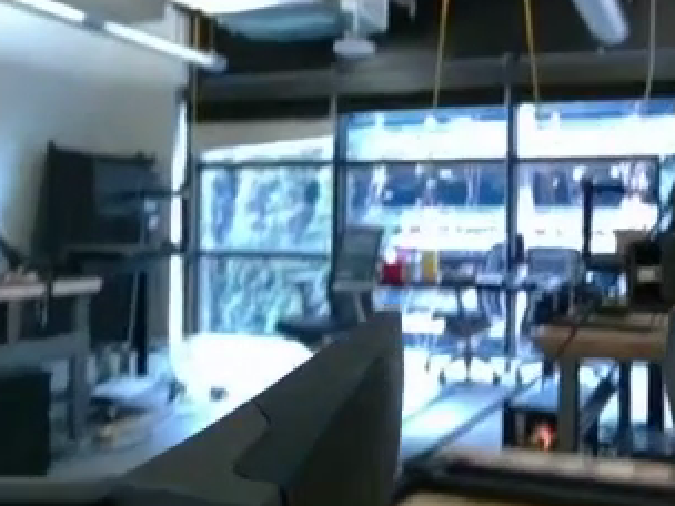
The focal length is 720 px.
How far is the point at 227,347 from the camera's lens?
568.8 cm

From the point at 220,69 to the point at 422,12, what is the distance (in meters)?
1.74

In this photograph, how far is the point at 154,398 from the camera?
4.82m

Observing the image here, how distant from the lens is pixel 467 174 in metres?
5.06

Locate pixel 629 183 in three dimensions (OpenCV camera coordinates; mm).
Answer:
(1958, -467, 4566)

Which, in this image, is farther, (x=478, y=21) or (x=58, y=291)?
(x=478, y=21)

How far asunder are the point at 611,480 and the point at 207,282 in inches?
206.24

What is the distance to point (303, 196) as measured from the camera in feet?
18.26

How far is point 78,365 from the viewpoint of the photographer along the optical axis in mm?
4201

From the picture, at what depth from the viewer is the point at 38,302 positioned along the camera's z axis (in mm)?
4084

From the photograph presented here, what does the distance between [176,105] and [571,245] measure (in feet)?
10.61

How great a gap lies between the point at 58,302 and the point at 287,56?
2651mm

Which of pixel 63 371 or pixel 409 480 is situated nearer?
pixel 409 480

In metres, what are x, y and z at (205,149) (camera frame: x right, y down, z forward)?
(-1.023, -0.837, 5.992)

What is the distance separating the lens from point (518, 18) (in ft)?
16.37

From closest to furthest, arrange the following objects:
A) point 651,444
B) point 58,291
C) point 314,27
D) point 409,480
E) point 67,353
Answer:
point 409,480, point 651,444, point 58,291, point 67,353, point 314,27

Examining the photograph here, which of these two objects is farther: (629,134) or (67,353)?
(629,134)

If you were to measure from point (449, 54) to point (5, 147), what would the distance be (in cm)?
297.7

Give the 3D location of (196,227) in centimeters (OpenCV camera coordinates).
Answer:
(-107.4, -21.2, 594.6)

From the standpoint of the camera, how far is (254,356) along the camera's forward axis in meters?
5.53

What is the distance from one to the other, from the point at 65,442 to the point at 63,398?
0.783 ft

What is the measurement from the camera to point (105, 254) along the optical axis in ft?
16.63

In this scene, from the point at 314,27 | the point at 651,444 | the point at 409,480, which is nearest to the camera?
the point at 409,480
